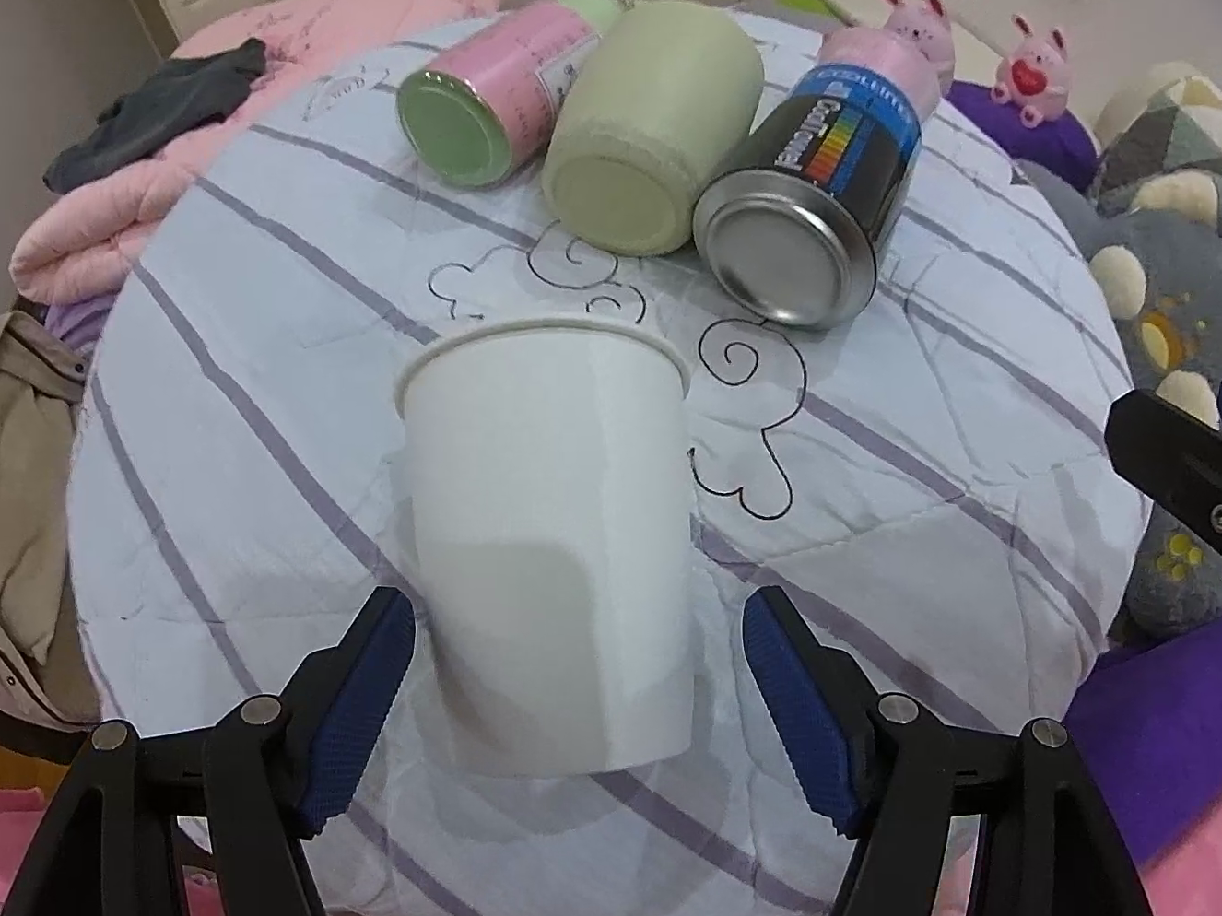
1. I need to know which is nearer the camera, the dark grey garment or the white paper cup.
white paper cup
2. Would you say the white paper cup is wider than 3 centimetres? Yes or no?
Yes.
